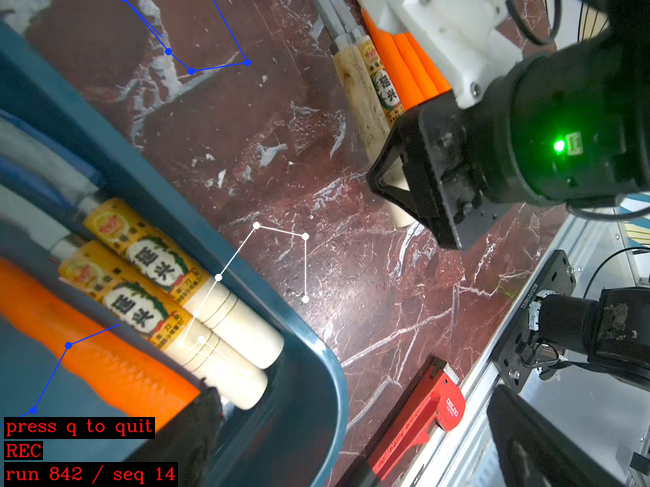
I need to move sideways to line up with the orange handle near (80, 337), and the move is 14 cm left.
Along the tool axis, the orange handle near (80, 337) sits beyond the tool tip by 4 cm.
